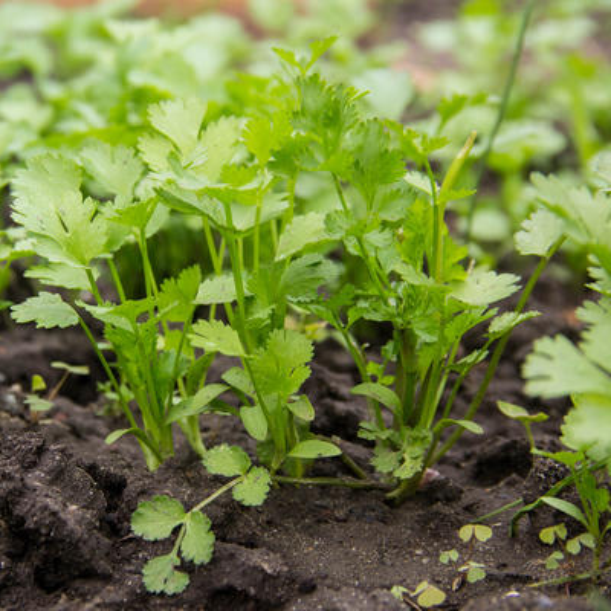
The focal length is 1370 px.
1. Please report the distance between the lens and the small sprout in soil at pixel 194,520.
about 0.451 m
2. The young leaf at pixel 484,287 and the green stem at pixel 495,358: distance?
about 0.038 m
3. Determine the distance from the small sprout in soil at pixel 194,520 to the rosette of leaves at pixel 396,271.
about 0.105 m
